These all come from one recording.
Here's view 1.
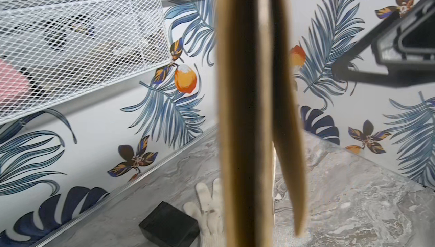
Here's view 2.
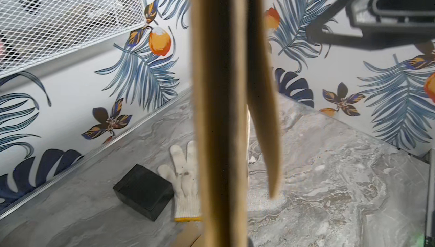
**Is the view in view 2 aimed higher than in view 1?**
No

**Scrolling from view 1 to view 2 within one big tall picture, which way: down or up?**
Down

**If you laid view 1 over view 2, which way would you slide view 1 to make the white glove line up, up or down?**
Up

